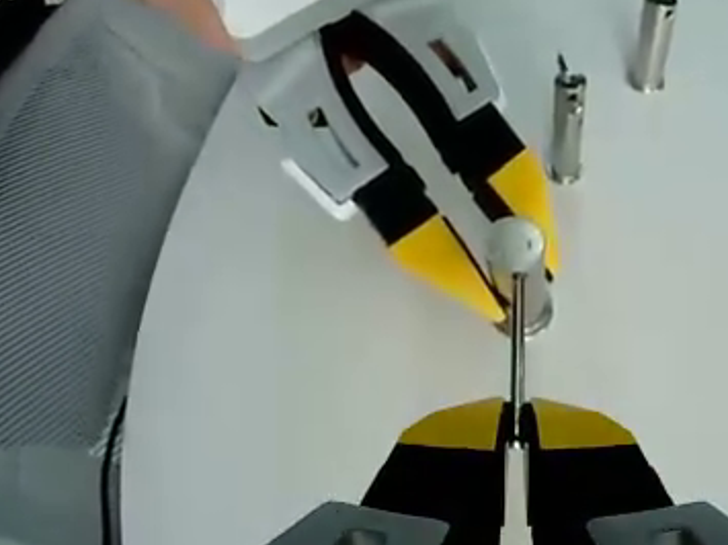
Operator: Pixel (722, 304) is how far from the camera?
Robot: about 14.5 centimetres
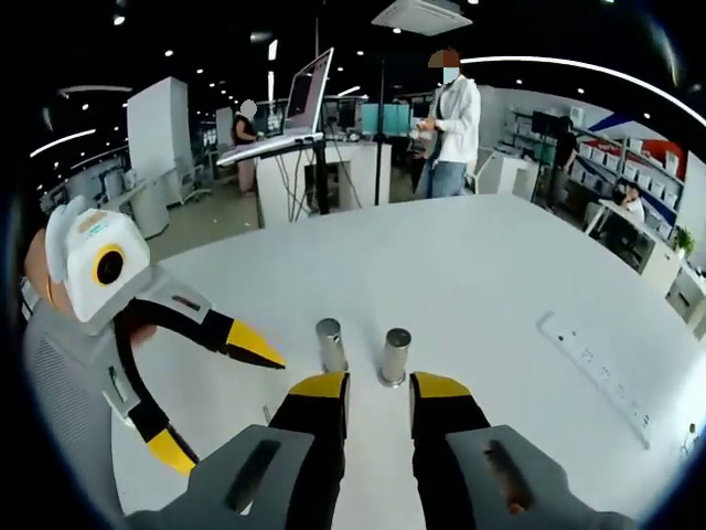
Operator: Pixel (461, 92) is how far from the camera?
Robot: about 93.8 centimetres
